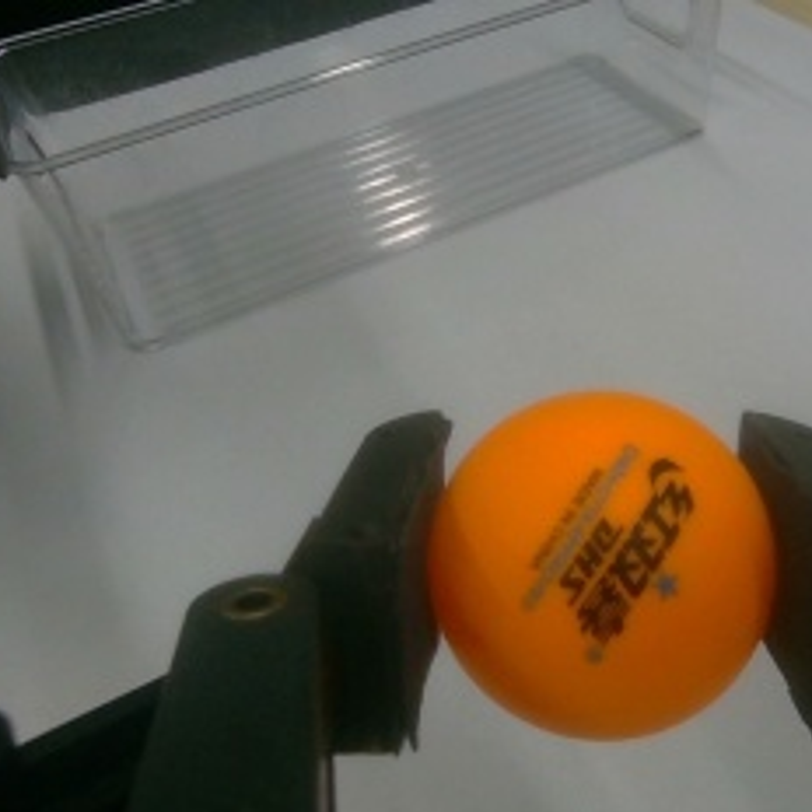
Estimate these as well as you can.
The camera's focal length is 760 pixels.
Operator: how wide the orange ping-pong ball at (600, 551) is, in centimetres?
Robot: 3.6
